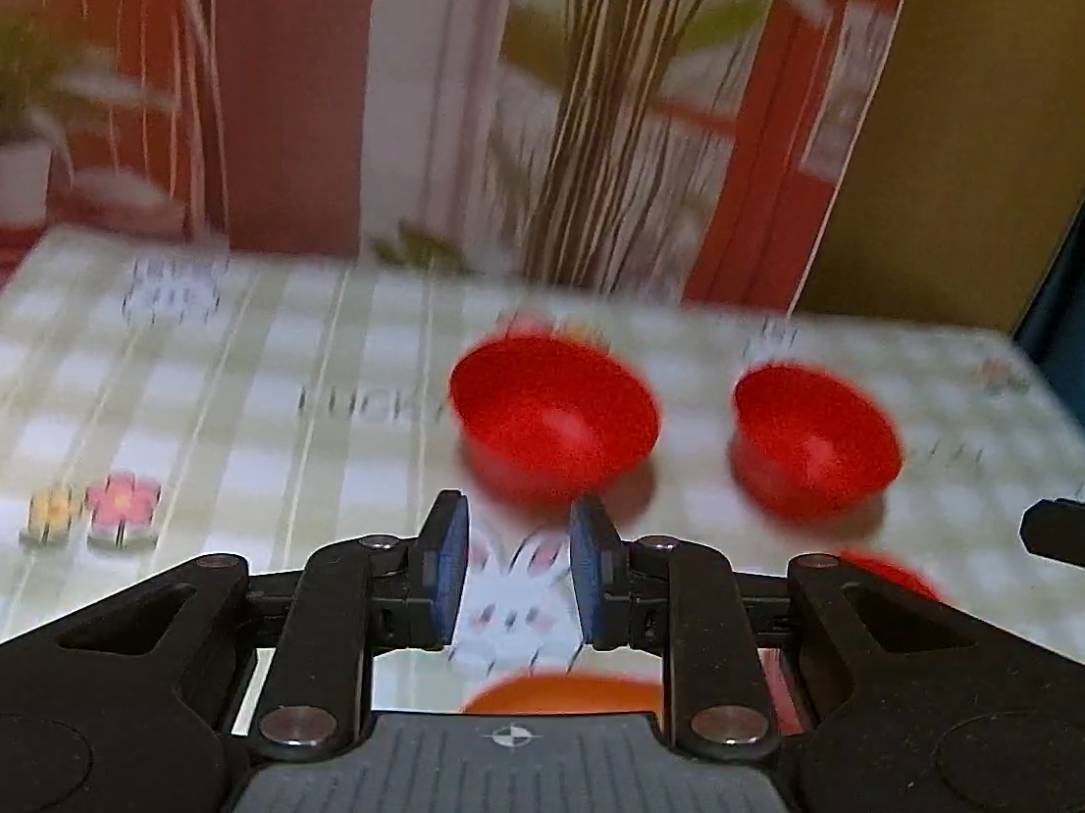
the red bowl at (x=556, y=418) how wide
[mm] Approximately 106 millimetres.
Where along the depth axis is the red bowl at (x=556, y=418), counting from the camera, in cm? Its depth is about 42.8 centimetres.
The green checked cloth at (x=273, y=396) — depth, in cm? Estimated at 41.7 centimetres.
